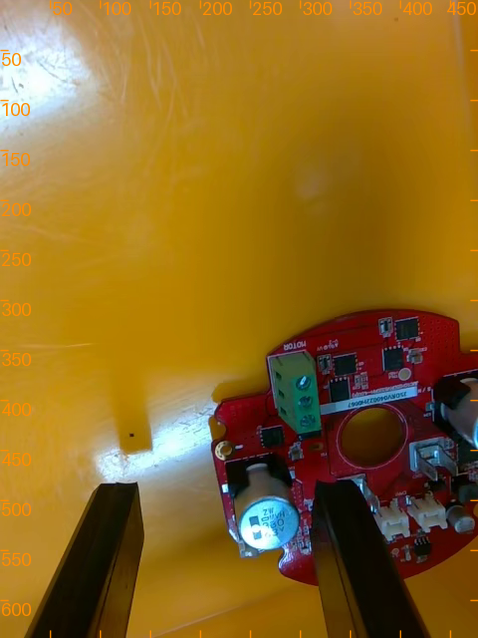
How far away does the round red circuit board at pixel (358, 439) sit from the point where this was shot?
11.8 cm

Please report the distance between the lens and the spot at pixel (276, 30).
8.0 cm

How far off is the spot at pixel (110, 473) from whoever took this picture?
11.6 cm

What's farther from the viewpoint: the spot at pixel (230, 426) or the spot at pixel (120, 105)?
the spot at pixel (230, 426)

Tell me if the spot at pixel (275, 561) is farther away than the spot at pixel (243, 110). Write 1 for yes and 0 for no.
1

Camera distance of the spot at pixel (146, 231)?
9.2 cm

